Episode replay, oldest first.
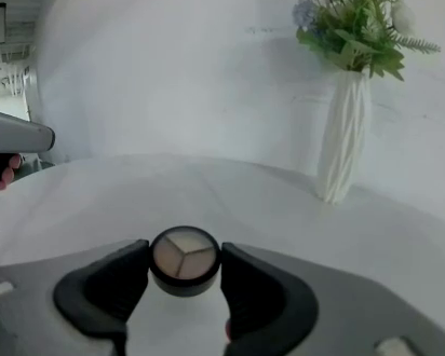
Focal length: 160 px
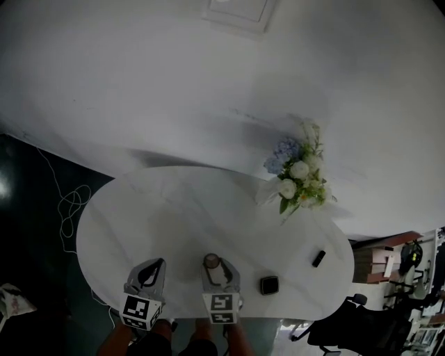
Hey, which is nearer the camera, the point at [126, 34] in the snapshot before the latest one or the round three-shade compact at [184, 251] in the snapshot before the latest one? round three-shade compact at [184, 251] in the snapshot before the latest one
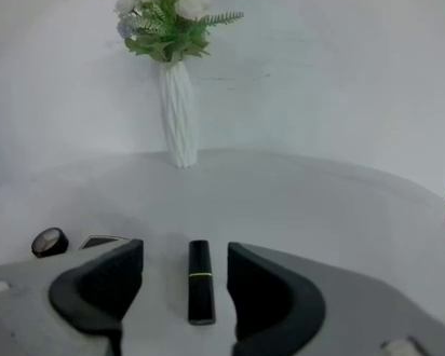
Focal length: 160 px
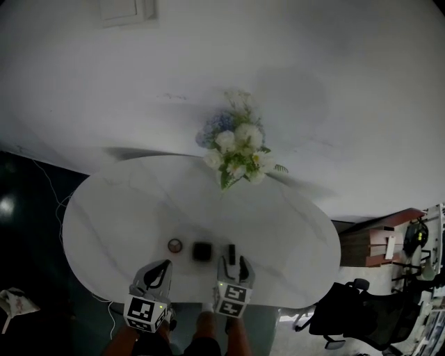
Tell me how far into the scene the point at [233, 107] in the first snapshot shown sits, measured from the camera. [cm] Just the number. 37.9
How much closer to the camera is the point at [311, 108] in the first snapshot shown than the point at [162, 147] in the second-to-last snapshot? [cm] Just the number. 11.1
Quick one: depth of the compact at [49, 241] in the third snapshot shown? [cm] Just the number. 12.5
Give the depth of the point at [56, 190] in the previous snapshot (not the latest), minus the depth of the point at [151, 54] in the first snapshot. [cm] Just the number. -15.1
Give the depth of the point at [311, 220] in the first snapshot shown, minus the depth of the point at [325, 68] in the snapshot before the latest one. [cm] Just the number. -9.0
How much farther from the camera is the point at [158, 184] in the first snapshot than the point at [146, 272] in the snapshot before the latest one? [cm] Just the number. 15.3
